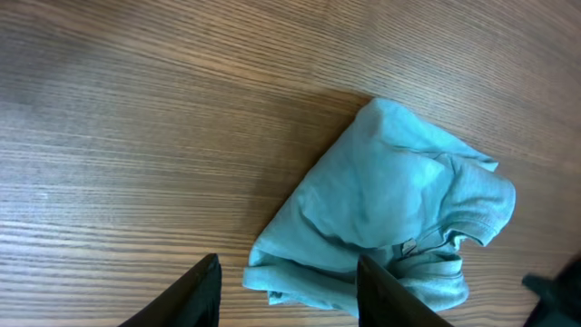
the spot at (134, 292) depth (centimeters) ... 24
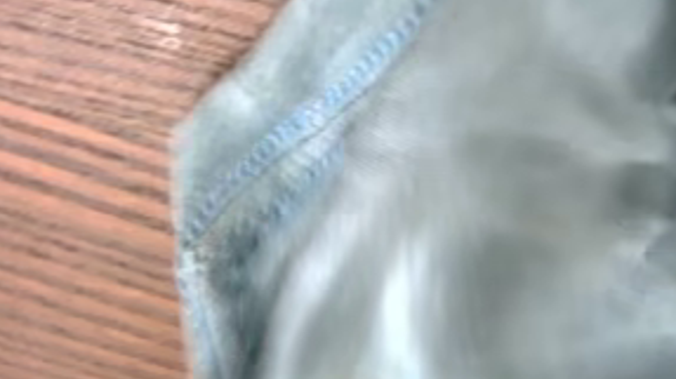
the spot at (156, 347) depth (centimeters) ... 16
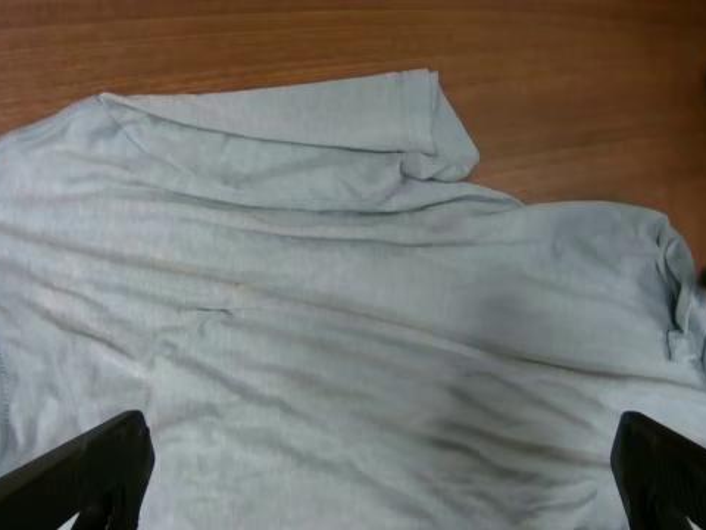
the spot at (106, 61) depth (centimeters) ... 31
